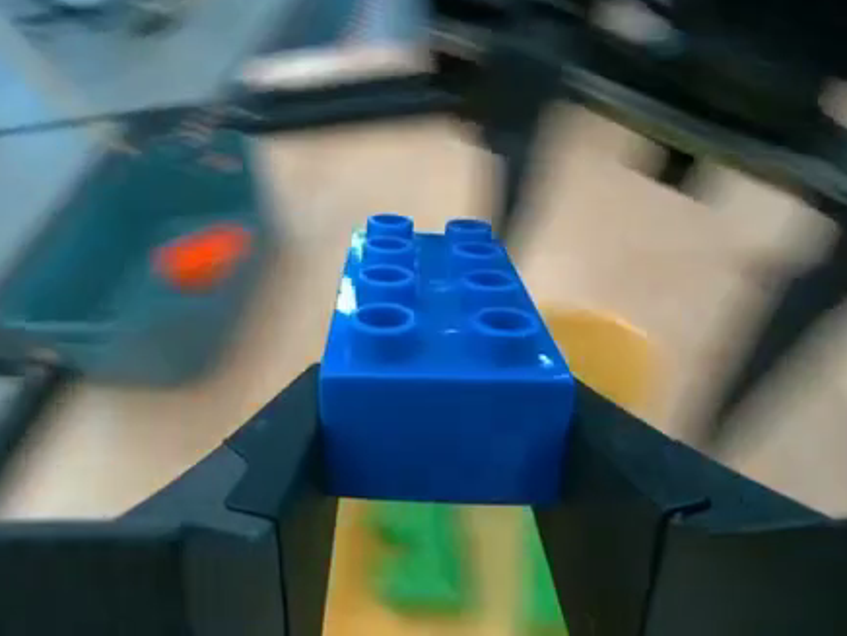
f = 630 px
**An arm moving in from the image's left side grabs the first object it reaches horizontally. Which is it, the blue block at (447, 382) or the orange block at (197, 259)?**
the orange block

**Which of the two gets the smaller horizontal pixel coordinate, the blue block at (447, 382) or the orange block at (197, 259)?**
the orange block

**Imagine walking toward the camera from a point far beyond both objects along its line of sight. Which would you reach second, the orange block at (197, 259) or the blue block at (447, 382)?**
the blue block

**Is it false that the orange block at (197, 259) is closer to the camera than the blue block at (447, 382)?**
yes

